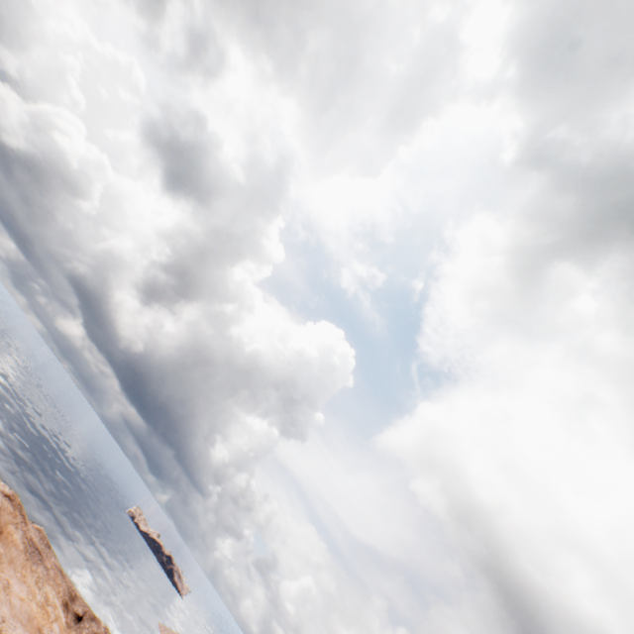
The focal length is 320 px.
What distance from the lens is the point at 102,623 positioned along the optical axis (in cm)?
3762

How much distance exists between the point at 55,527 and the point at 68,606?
1883 inches

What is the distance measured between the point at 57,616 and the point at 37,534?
28.0ft

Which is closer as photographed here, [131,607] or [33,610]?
[33,610]

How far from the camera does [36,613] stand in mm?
24203

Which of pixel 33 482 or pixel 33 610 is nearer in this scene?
pixel 33 610

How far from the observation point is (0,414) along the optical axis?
77.8 meters

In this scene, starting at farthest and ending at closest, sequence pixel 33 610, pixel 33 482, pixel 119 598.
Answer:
pixel 119 598
pixel 33 482
pixel 33 610

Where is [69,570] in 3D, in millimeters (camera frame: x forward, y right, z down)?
(61438, -47902, 49054)

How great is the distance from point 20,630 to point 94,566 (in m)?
71.0

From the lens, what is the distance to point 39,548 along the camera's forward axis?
29781 millimetres

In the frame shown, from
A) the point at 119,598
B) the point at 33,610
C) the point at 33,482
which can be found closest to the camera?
the point at 33,610

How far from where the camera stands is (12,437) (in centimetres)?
7581

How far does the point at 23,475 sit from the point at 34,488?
391 centimetres

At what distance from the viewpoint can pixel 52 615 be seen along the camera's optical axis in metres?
26.5

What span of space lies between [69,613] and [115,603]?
180 ft

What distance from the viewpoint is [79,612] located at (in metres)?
35.0

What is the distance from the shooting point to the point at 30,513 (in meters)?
60.8

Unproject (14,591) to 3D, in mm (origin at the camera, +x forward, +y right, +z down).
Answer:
(23125, -22077, 20054)

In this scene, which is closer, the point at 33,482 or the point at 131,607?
the point at 33,482

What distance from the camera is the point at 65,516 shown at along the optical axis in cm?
7606

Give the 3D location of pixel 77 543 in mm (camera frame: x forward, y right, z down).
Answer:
(72812, -54951, 51993)

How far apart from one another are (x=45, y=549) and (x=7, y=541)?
10.2m
